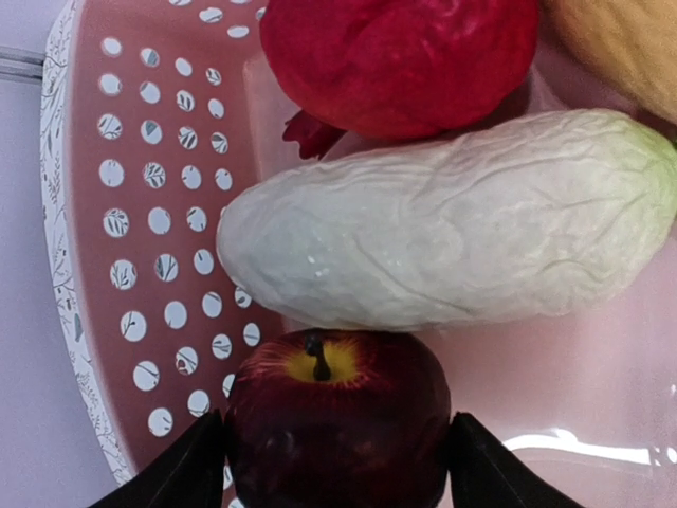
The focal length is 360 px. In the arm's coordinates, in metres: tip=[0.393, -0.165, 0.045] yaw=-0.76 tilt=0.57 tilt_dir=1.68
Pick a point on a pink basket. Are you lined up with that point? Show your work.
Pink basket: at (148, 213)
Spot straight below the gripper: (336, 432)
Gap right in the image ≈ -0.053 m
Gap up in the image ≈ 0.061 m
Image right, in the arm's axes = (cos(yaw), sin(yaw)) = (cos(-0.76), sin(-0.76)) = (0.725, -0.689)
Image up, in the arm's axes = (-sin(yaw), cos(yaw)) = (0.689, 0.725)
Move = gap right × image right + gap up × image up = -0.053 × (0.725, -0.689) + 0.061 × (0.689, 0.725) = (0.004, 0.081) m
New position = tip + move = (0.393, -0.165) + (0.004, 0.081) = (0.397, -0.084) m
Length of the move = √(0.004² + 0.081²) = 0.081 m
Lined up (within 0.02 m)? 0.081 ≥ 0.02, so no
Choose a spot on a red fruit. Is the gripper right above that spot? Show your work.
Red fruit: at (398, 54)
Spot straight below the gripper: (336, 432)
Gap right in the image ≈ 0.021 m
Gap up in the image ≈ 0.092 m
Image right, in the arm's axes = (cos(yaw), sin(yaw)) = (cos(-0.76), sin(-0.76)) = (0.725, -0.689)
Image up, in the arm's axes = (-sin(yaw), cos(yaw)) = (0.689, 0.725)
Move = gap right × image right + gap up × image up = 0.021 × (0.725, -0.689) + 0.092 × (0.689, 0.725) = (0.079, 0.052) m
New position = tip + move = (0.393, -0.165) + (0.079, 0.052) = (0.472, -0.113) m
Length of the move = √(0.079² + 0.052²) = 0.095 m
Lined up (within 0.02 m)? 0.095 ≥ 0.02, so no
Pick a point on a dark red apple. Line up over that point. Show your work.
Dark red apple: at (335, 414)
Spot straight below the gripper: (336, 432)
Gap right in the image ≈ 0.009 m
Gap up in the image ≈ 0.018 m
Image right, in the arm's axes = (cos(yaw), sin(yaw)) = (cos(-0.76), sin(-0.76)) = (0.725, -0.689)
Image up, in the arm's axes = (-sin(yaw), cos(yaw)) = (0.689, 0.725)
Move = gap right × image right + gap up × image up = 0.009 × (0.725, -0.689) + 0.018 × (0.689, 0.725) = (0.019, 0.007) m
New position = tip + move = (0.393, -0.165) + (0.019, 0.007) = (0.412, -0.158) m
Length of the move = √(0.019² + 0.007²) = 0.02025 m
Lined up before the move (within 0.02 m)? 0.02025 ≥ 0.02, so no
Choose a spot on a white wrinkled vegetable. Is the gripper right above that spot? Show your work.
White wrinkled vegetable: at (444, 233)
Spot straight below the gripper: (336, 432)
Gap right in the image ≈ 0.029 m
Gap up in the image ≈ 0.057 m
Image right, in the arm's axes = (cos(yaw), sin(yaw)) = (cos(-0.76), sin(-0.76)) = (0.725, -0.689)
Image up, in the arm's axes = (-sin(yaw), cos(yaw)) = (0.689, 0.725)
Move = gap right × image right + gap up × image up = 0.029 × (0.725, -0.689) + 0.057 × (0.689, 0.725) = (0.060, 0.021) m
New position = tip + move = (0.393, -0.165) + (0.060, 0.021) = (0.453, -0.144) m
Length of the move = √(0.060² + 0.021²) = 0.064 m
Lined up (within 0.02 m)? 0.064 ≥ 0.02, so no
